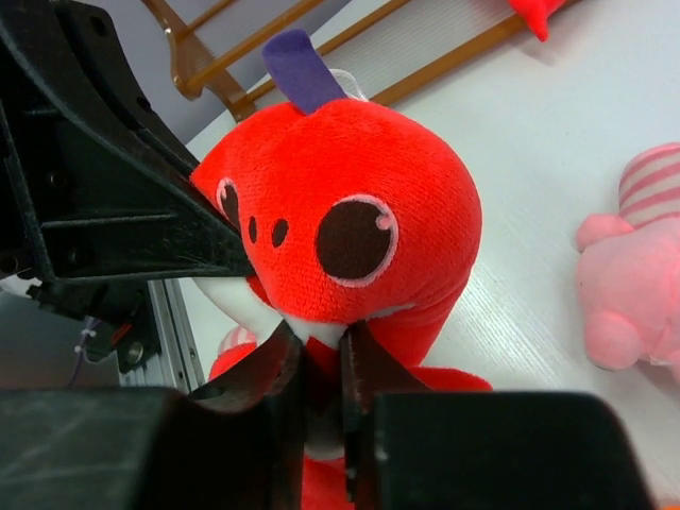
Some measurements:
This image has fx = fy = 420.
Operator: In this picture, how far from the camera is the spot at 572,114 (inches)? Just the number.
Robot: 17.0
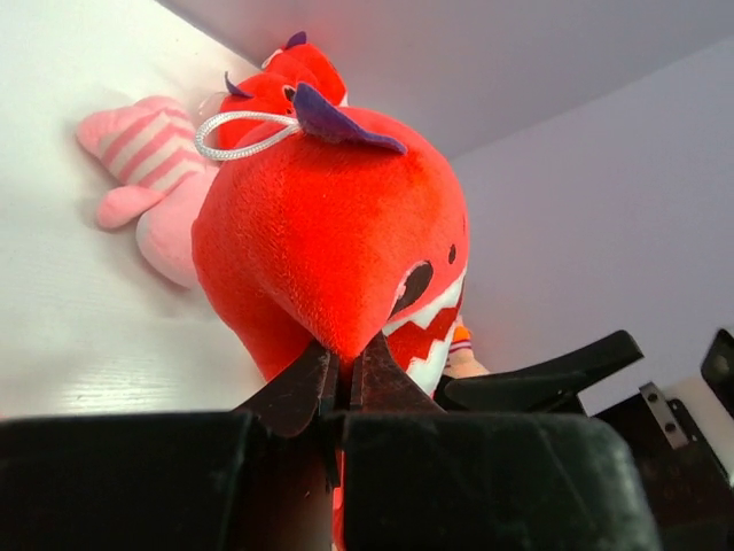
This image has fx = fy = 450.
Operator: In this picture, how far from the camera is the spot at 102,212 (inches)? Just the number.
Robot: 14.6
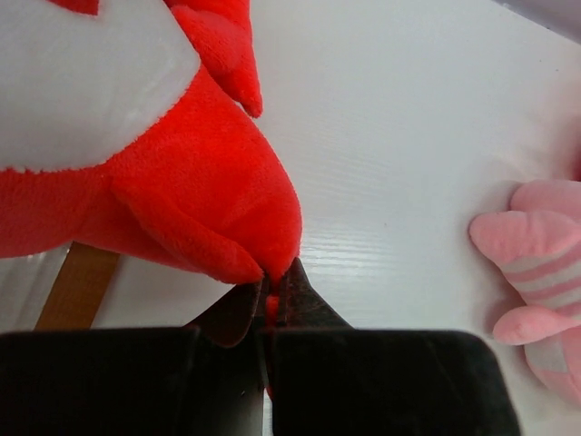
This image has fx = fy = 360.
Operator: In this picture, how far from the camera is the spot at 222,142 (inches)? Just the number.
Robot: 5.1
